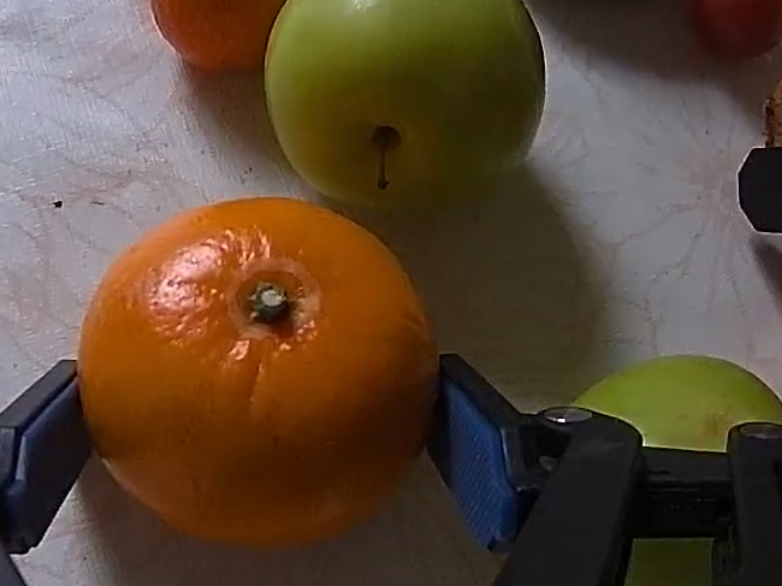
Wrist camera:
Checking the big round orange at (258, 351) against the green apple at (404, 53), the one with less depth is the big round orange.
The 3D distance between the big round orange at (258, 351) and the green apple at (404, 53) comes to 6 centimeters.
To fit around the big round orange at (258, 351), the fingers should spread 5 centimeters.
